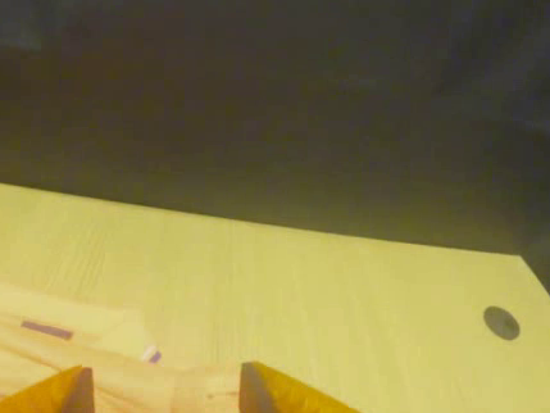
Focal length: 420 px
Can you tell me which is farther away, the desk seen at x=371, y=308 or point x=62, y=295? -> desk seen at x=371, y=308
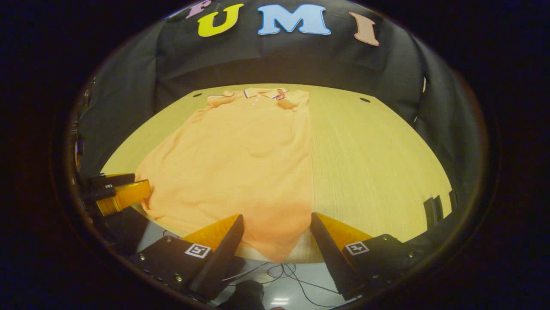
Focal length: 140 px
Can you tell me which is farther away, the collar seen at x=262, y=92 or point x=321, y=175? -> collar seen at x=262, y=92
